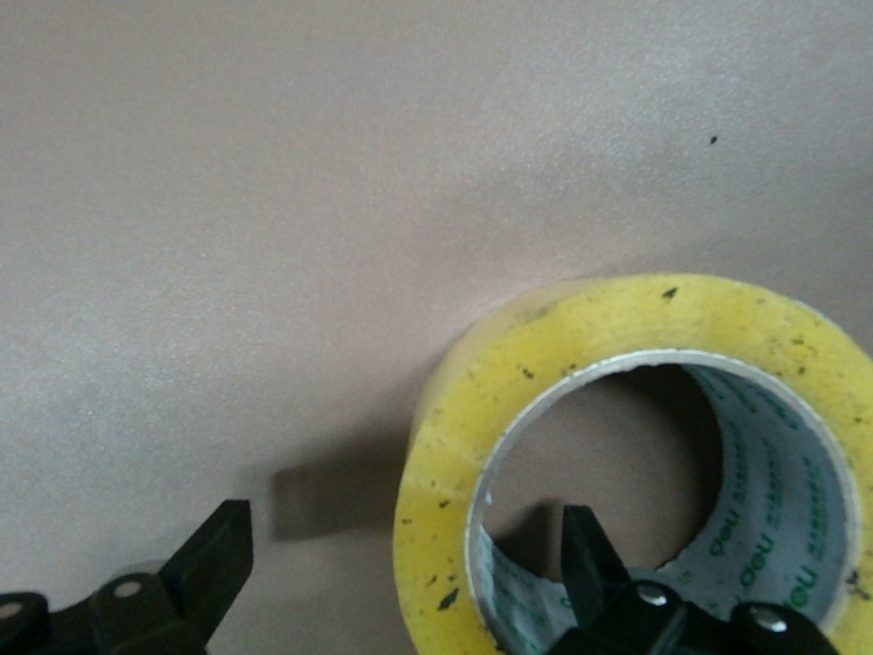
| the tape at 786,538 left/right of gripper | Right. |
